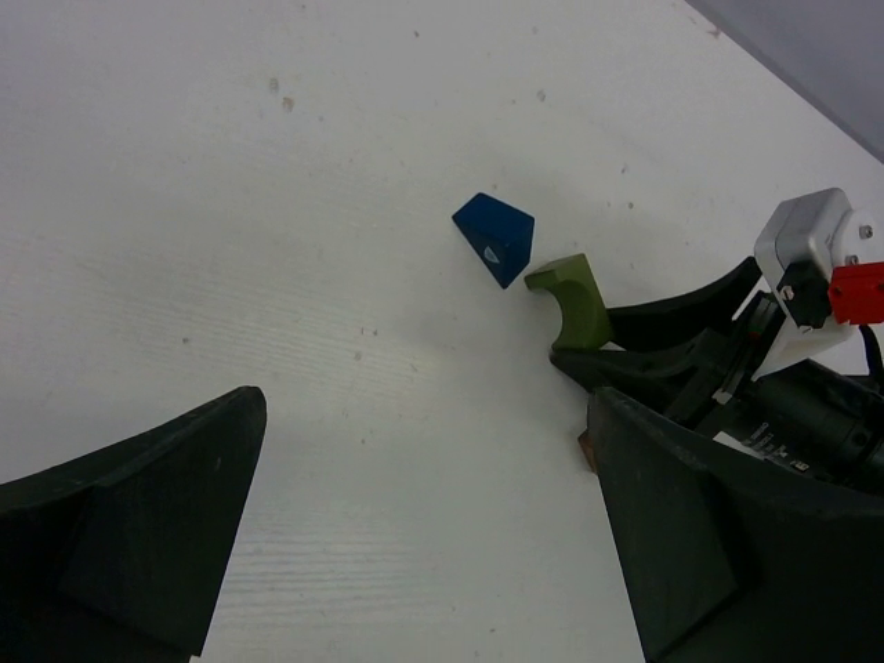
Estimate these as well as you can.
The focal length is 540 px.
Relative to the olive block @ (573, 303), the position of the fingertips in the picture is lower.
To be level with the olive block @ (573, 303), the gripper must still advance 6.7 in.
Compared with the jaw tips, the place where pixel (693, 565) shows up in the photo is lower.
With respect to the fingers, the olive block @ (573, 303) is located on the right.
